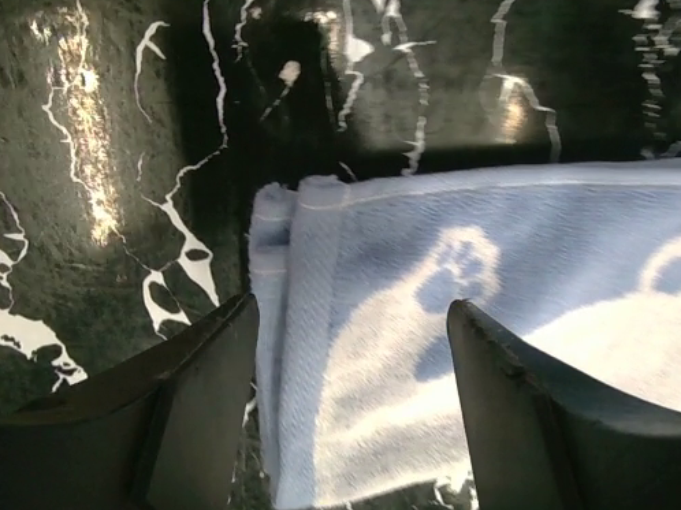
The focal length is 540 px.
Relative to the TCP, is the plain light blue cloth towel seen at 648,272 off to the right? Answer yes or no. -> Yes
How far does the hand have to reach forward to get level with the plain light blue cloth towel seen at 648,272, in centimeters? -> 4.3 cm
